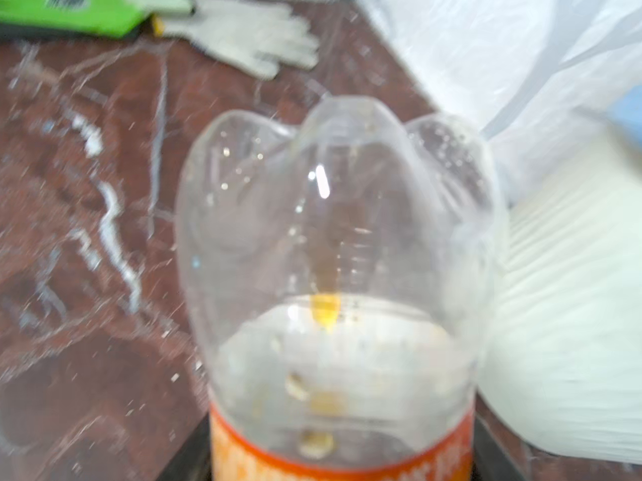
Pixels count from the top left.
| the label at pixel (x=256, y=477) fingertip range | 5 centimeters. |
